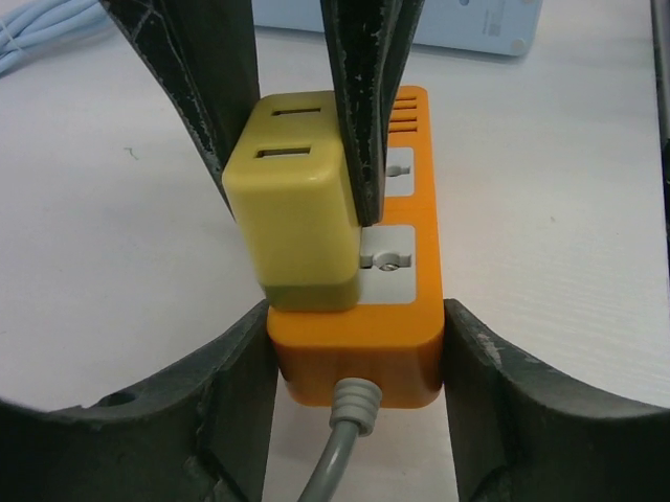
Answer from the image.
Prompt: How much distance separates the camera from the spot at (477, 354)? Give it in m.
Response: 0.097 metres

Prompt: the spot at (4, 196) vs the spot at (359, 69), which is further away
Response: The spot at (4, 196)

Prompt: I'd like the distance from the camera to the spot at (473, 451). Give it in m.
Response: 0.101 metres

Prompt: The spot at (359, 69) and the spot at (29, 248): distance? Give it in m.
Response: 0.247 metres

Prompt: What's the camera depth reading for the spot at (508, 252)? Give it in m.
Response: 0.212 metres

